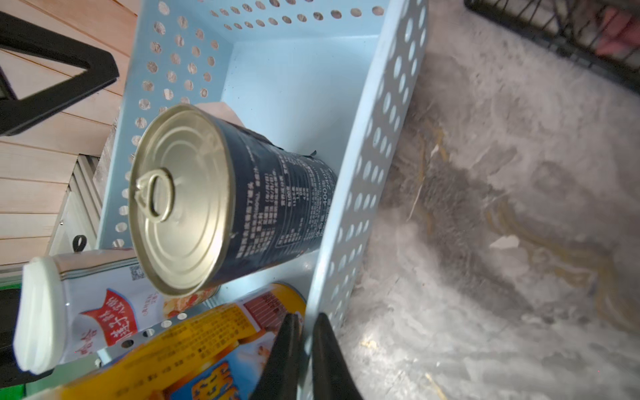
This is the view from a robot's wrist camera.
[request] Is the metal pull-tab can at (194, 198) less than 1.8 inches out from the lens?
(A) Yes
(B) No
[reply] (B) No
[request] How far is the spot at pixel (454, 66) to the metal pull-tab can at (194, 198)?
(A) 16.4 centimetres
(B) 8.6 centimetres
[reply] (A) 16.4 centimetres
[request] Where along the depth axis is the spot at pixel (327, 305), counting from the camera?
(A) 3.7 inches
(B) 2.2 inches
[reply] (A) 3.7 inches
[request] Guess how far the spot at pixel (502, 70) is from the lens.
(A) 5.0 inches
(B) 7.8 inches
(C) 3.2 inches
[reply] (A) 5.0 inches
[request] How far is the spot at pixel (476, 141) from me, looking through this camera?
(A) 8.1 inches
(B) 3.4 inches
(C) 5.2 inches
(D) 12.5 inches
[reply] (C) 5.2 inches
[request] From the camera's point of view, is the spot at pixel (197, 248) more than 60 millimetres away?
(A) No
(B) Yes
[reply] (B) Yes
